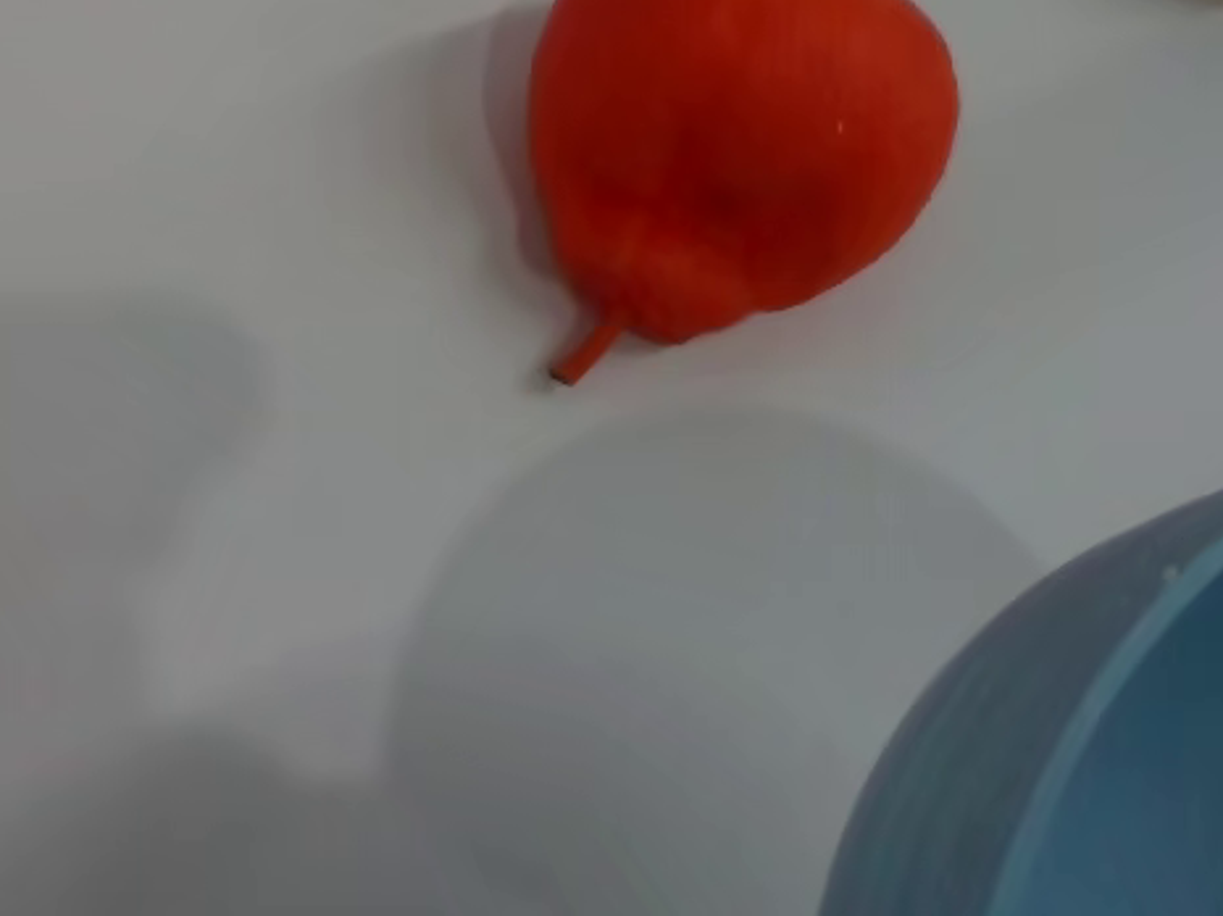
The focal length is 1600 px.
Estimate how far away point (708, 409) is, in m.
0.33
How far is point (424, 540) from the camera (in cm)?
30.4
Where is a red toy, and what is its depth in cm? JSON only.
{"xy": [745, 101], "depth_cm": 29.5}
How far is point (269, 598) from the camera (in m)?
0.29
